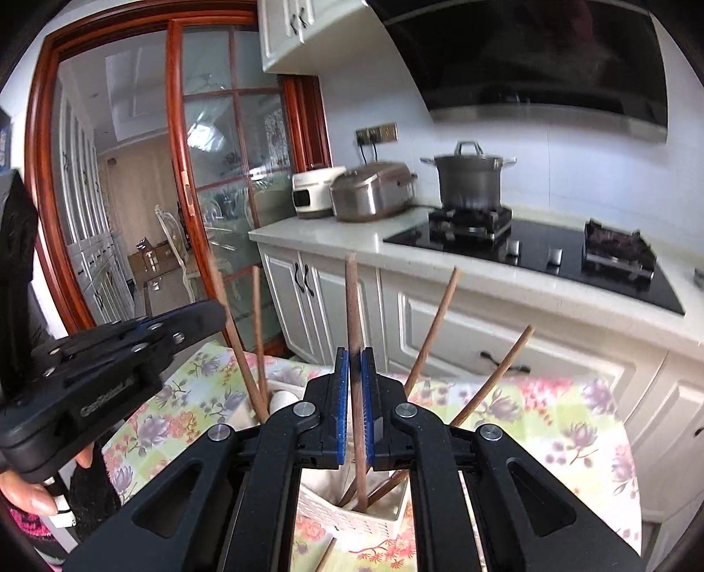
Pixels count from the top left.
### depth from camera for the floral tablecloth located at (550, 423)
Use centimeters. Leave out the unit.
26.6

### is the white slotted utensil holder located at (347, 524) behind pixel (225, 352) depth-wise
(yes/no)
No

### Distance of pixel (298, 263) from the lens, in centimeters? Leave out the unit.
101.4

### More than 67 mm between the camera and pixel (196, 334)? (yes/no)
Yes

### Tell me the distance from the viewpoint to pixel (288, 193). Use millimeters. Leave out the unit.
1510

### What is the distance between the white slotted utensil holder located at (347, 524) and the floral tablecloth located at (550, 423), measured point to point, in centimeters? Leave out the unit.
28.9

